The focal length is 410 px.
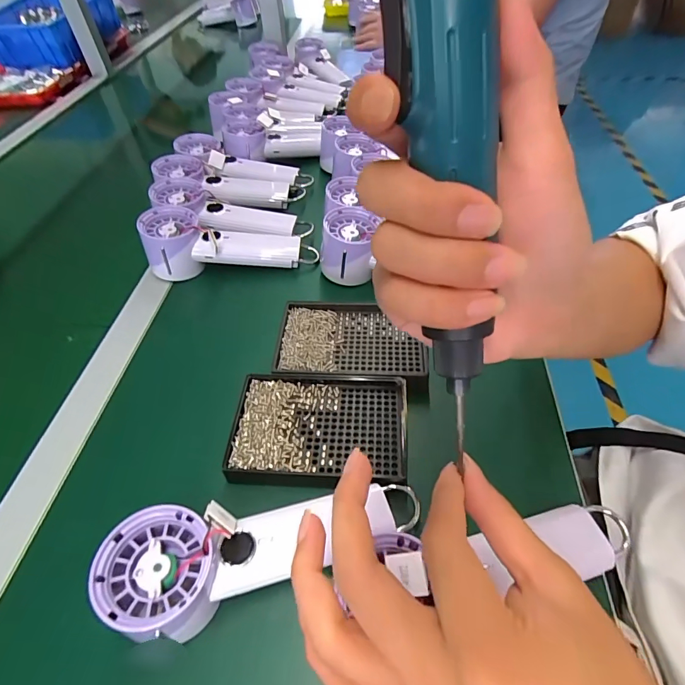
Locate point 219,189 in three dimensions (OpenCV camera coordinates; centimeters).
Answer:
(-16.1, -20.0, 53.8)

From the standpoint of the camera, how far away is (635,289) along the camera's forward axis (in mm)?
288

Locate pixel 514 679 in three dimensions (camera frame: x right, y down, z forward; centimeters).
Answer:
(5.3, 10.3, 12.6)

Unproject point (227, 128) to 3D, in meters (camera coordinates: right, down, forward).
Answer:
(-0.171, -0.317, 0.610)

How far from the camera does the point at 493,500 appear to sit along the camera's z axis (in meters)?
0.18

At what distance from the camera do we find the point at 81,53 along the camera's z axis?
3.109ft

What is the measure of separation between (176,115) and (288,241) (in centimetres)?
146.1

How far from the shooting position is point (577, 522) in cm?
27.0

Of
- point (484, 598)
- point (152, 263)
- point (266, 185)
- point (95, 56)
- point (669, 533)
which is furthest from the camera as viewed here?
point (95, 56)

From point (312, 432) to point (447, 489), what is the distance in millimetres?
164

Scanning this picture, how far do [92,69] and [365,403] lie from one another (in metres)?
1.12

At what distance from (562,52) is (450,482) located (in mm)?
1075

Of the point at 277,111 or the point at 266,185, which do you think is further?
the point at 277,111

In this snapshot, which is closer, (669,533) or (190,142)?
(669,533)

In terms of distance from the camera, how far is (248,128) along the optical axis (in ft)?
2.04

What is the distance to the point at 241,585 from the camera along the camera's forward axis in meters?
0.24

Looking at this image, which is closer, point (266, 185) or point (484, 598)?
point (484, 598)

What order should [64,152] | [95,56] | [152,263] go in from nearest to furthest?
[152,263] < [95,56] < [64,152]

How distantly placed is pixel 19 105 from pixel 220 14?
711mm

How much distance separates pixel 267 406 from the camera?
343 mm

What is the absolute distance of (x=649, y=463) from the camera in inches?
15.38

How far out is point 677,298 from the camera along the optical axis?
0.920 feet

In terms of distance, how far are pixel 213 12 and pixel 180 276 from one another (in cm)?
120.3
